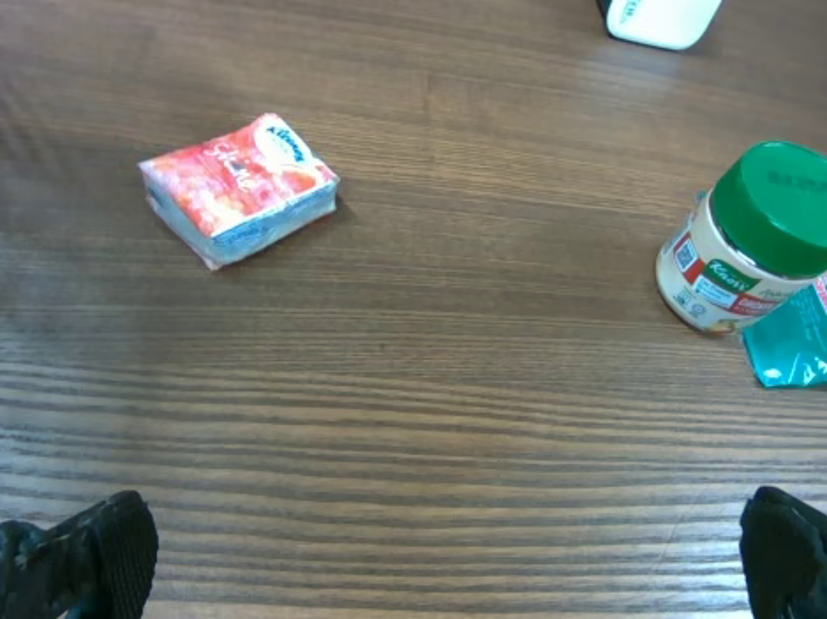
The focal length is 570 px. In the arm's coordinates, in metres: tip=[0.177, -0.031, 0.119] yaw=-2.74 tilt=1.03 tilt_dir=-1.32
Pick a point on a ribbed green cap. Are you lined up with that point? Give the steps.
Ribbed green cap: at (789, 201)
Spot straight below the gripper: (355, 600)
Gap right in the picture ~ 0.169 m
Gap up in the picture ~ 0.158 m
Picture right, in the arm's axes = (cos(yaw), sin(yaw)) = (cos(-2.74), sin(-2.74)) = (-0.920, -0.391)
Picture up, in the arm's axes = (-sin(yaw), cos(yaw)) = (0.391, -0.920)
Move = gap right * picture right + gap up * picture up = 0.169 * (-0.920, -0.391) + 0.158 * (0.391, -0.920) = (-0.094, -0.211) m
New position = tip + move = (0.177, -0.031) + (-0.094, -0.211) = (0.083, -0.242) m
Length of the move = sqrt((-0.094)**2 + (-0.211)**2) = 0.231 m
Lined up (within 0.02 m)? 0.231 >= 0.02, so no
